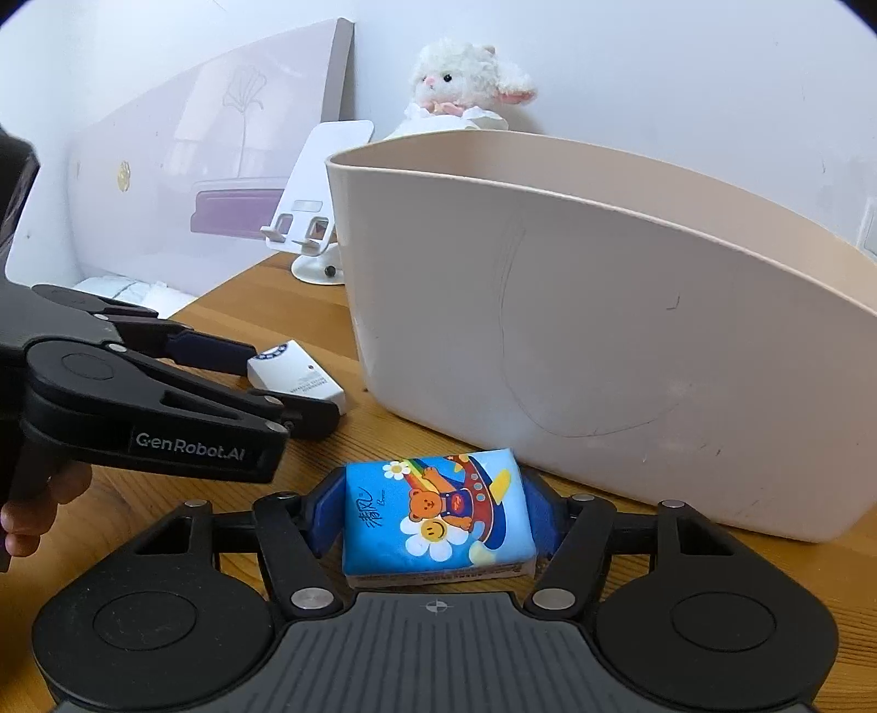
What is the depth value of the small cartoon-printed box, in centimeters?
11.9 centimetres
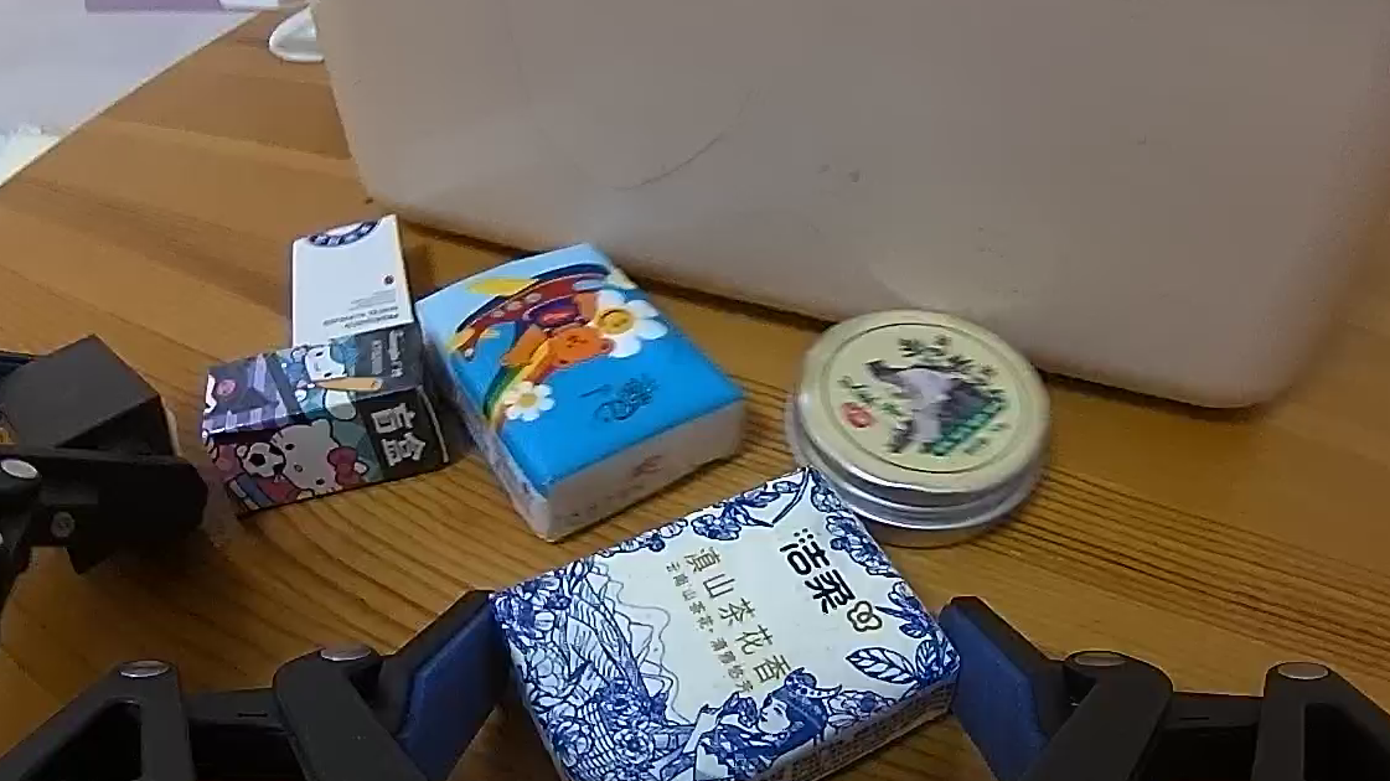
What is the depth value of the blue-white patterned box at <749, 646>, in centimeters?
12.5 centimetres
